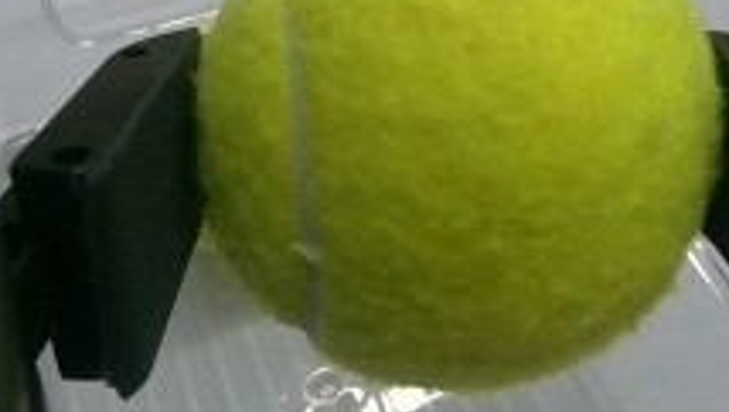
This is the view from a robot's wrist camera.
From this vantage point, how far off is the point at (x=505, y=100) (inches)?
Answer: About 3.1in.
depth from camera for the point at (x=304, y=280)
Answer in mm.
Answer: About 92mm.
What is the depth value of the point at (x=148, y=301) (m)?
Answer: About 0.088m.
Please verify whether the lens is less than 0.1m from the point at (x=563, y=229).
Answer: Yes.
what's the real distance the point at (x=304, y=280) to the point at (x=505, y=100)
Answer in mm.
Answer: About 33mm.
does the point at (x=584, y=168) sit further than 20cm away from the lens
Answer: No.
